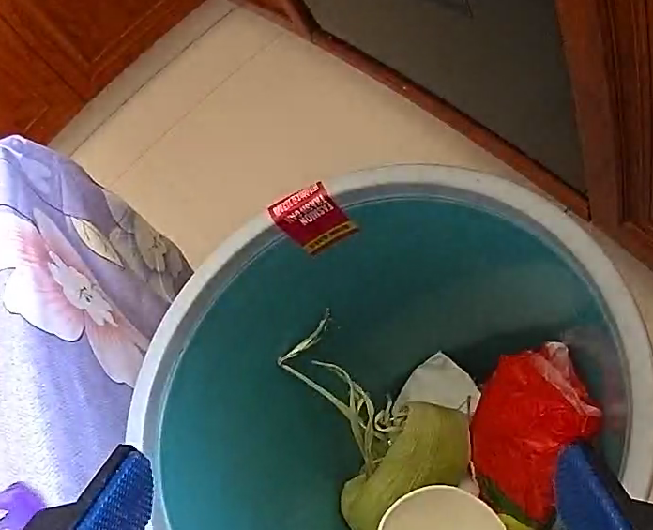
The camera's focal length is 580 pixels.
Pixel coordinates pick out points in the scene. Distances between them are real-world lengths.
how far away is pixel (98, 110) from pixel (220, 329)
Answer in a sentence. Measured point to point, pixel (220, 329) and pixel (98, 110) are 121.3cm apart.
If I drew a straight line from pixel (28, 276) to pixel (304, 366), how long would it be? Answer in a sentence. The distance separating pixel (28, 276) and pixel (304, 366) is roughly 17.6cm.
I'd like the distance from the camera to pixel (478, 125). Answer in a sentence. Pixel (478, 125) appears at a camera distance of 69.3cm.
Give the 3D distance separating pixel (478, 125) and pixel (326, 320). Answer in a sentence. The actual distance between pixel (478, 125) and pixel (326, 320) is close to 44.9cm.
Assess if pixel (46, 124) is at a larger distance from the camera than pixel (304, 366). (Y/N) Y.
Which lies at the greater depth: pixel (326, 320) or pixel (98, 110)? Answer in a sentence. In terms of distance to the camera, between pixel (326, 320) and pixel (98, 110) the larger belongs to pixel (98, 110).
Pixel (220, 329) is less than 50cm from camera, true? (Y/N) Y.
